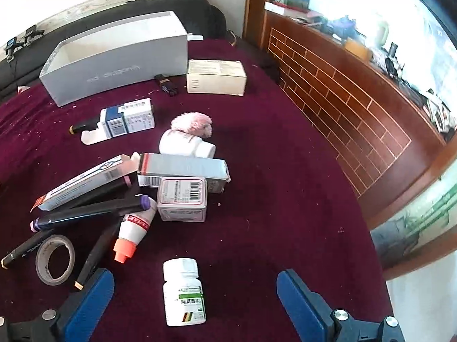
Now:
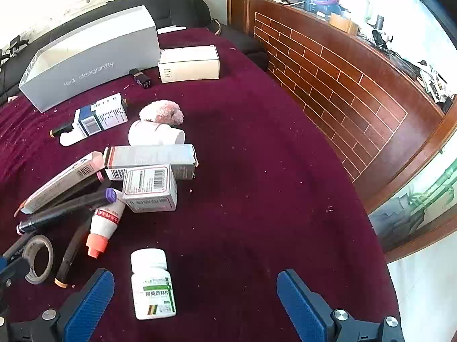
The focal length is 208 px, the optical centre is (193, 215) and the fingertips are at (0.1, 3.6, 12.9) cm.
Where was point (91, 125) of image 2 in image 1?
[117, 127]
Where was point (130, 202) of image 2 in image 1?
[163, 211]
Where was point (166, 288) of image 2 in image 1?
[199, 297]
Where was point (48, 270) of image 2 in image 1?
[69, 272]
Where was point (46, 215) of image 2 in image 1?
[68, 215]
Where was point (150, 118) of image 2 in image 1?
[182, 128]
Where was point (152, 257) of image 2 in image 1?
[184, 267]
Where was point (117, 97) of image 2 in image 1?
[146, 102]
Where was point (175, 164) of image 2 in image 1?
[209, 178]
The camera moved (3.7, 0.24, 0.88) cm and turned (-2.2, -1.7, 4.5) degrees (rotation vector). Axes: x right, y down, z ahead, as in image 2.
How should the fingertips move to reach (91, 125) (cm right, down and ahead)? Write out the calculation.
In image 1: (117, 127)
Lens distortion: too large to triangulate
Depth ≈ 25.4 cm
Right of the camera ≈ -14.8 cm
Down from the camera ≈ -12.9 cm
From the fingertips = (right, down, depth) − fingertips = (-14.8, -12.9, 25.4) − (0.1, 3.6, 12.9) = (-14.9, -16.5, 12.5) cm
Would the fingertips close on that exact spot? no
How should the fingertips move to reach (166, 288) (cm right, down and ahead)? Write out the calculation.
In image 1: (199, 297)
Lens distortion: small
Without the rotation = (199, 297) rotated by (2.2, 1.7, -4.5) degrees = (211, 287)
Shift in x = 211 − 166 = 45 px
Pixels from centre = 211 − 193 = 18 px
Depth = (focal length × move right − pixels from centre × move ahead) ÷ shift = (208 × 3.7 − 18 × 0.88) ÷ 45 = (769.6 − 15.84) ÷ 45 = 753.76 ÷ 45 = 16.8 cm
Right of the camera ≈ -2.3 cm
Down from the camera ≈ 6.3 cm
From the fingertips = (right, down, depth) − fingertips = (-2.3, 6.3, 16.8) − (0.1, 3.6, 12.9) = (-2.4, 2.7, 3.9) cm
Would the fingertips close on that exact spot? no
